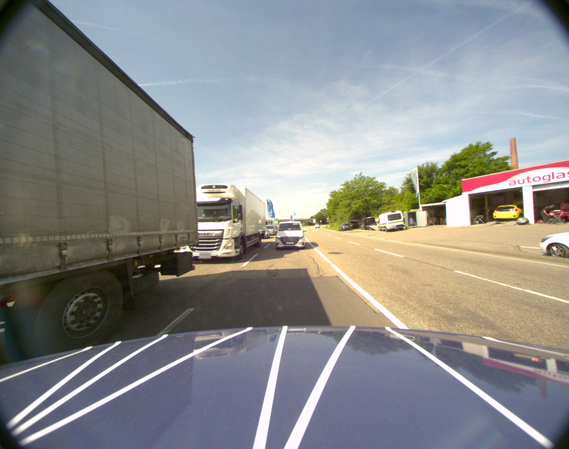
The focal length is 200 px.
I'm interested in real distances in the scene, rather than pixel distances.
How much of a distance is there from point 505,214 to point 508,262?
15883mm

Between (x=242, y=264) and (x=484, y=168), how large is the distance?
33568 mm

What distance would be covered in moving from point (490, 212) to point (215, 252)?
96.4 feet

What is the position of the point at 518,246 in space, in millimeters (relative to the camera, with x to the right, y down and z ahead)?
(12897, 1083, 11047)

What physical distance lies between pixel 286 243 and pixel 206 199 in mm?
5267

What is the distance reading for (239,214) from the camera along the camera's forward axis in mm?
8564

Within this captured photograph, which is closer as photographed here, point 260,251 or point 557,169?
point 260,251

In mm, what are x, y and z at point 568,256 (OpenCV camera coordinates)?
(10030, 1043, 7099)

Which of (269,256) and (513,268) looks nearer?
(513,268)

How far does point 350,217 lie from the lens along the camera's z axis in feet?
158

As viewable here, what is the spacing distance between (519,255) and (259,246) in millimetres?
13957

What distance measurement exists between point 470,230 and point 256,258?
20676 mm

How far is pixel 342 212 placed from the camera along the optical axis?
5032cm

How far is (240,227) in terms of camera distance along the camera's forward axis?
10.2 m

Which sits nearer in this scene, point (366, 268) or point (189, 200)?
point (189, 200)

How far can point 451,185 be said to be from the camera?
3112 cm

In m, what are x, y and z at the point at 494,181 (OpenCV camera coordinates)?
(19.45, -4.23, 18.64)

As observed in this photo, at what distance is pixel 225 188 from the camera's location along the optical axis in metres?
9.39

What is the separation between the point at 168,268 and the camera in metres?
4.82

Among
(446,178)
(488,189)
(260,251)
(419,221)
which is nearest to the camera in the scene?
(260,251)

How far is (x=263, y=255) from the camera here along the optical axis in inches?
453

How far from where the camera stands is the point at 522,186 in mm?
17063

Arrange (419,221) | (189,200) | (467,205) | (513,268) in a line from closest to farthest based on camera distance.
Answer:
(189,200) < (513,268) < (467,205) < (419,221)
